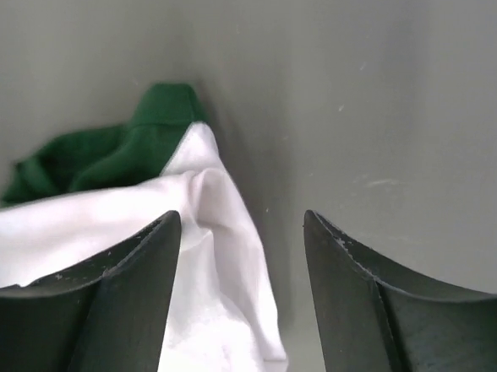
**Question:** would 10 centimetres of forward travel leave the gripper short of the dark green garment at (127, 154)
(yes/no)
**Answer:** No

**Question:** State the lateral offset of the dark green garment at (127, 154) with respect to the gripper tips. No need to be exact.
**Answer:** Left 7 centimetres

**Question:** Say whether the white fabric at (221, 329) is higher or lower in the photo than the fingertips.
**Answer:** Lower

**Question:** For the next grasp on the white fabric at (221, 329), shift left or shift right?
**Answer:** Left

